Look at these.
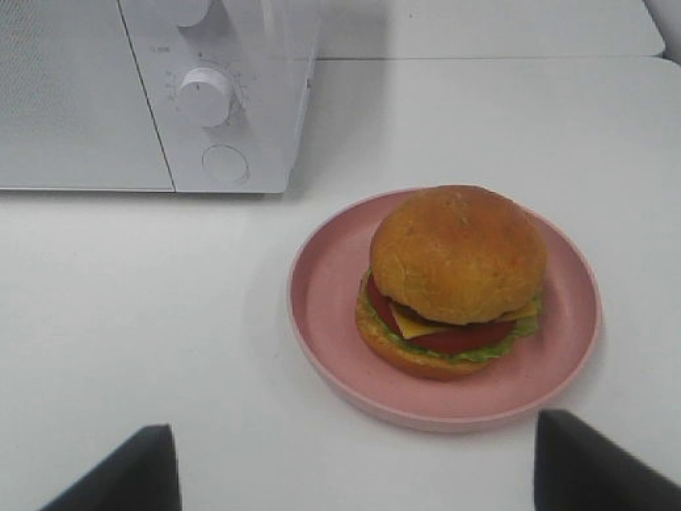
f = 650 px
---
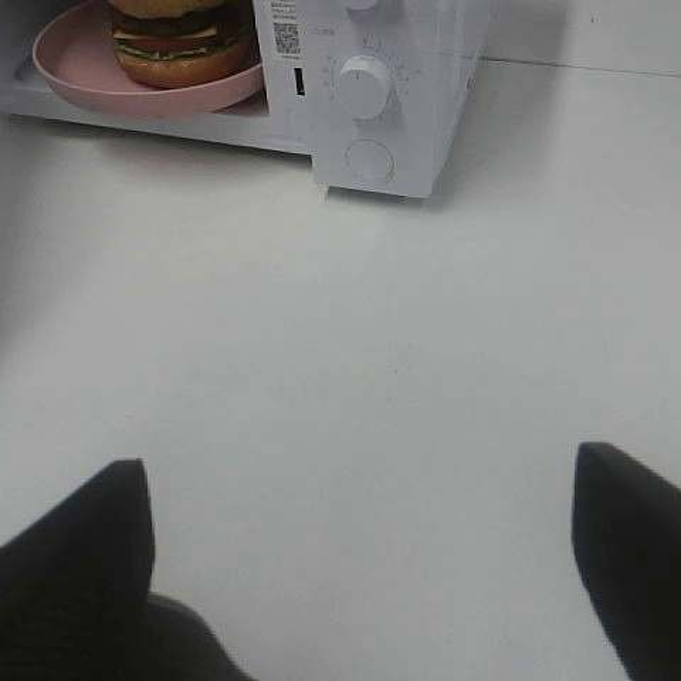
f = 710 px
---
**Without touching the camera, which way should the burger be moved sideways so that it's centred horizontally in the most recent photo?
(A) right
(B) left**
A

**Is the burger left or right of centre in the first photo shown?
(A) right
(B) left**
A

